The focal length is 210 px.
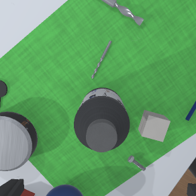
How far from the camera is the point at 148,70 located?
1.038 feet

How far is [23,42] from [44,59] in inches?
1.45

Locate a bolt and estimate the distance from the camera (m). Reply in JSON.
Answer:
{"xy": [135, 162], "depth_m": 0.334}

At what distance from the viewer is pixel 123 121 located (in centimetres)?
22.9

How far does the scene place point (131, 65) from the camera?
316 millimetres

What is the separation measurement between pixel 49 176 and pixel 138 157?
0.150m

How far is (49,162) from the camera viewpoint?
1.136 feet

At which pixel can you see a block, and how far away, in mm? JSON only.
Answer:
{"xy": [154, 125], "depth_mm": 297}

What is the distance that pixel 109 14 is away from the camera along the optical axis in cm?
30.5

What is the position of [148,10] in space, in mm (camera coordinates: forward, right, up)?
(302, 70, 122)

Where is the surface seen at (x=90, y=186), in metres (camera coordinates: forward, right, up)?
(0.352, -0.012, -0.148)

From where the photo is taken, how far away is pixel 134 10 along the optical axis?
0.303 metres

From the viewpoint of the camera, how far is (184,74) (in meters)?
0.316

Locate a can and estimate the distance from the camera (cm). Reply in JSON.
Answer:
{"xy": [4, 141], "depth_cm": 30.4}

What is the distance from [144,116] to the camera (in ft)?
1.044

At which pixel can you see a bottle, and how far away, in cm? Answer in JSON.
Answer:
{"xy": [103, 120], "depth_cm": 20.6}

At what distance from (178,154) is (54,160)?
0.661 ft
